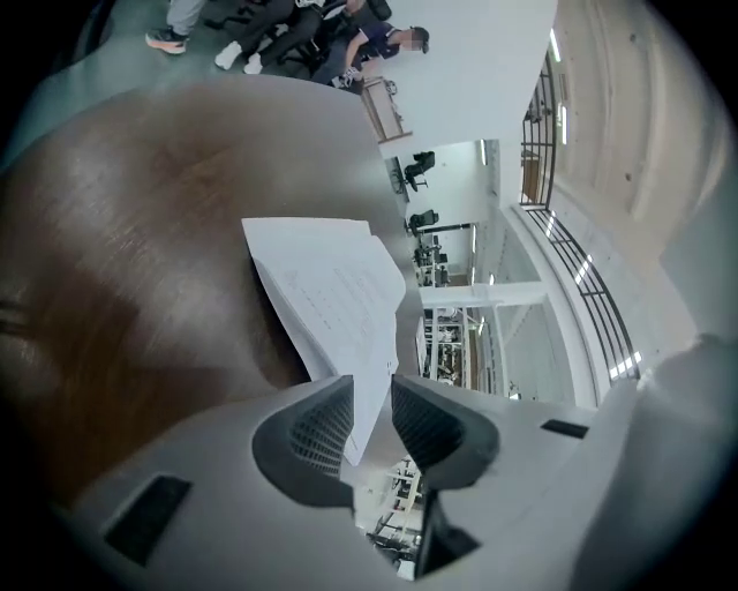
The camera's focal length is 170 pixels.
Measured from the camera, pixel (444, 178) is 4.050 meters away.
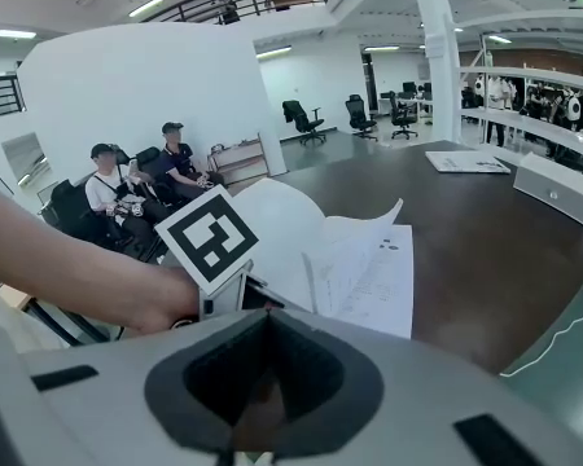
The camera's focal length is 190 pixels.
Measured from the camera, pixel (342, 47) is 3.757 meters away.
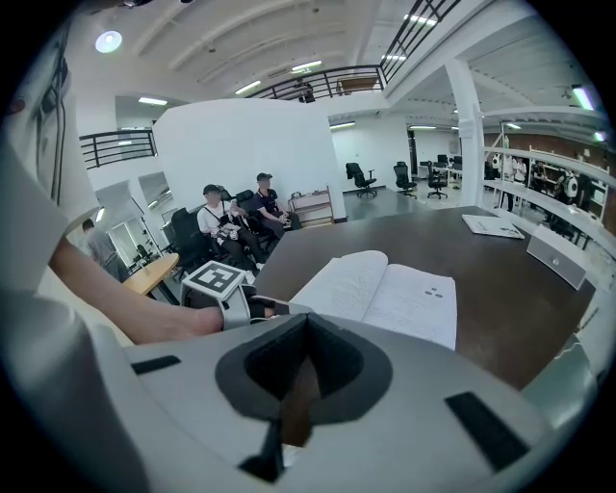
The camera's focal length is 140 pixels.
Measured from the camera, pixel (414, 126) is 3.669 meters away.
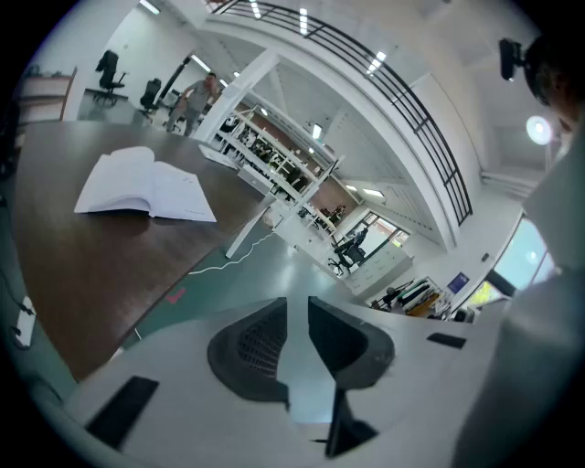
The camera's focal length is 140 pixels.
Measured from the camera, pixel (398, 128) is 1.559 meters away.
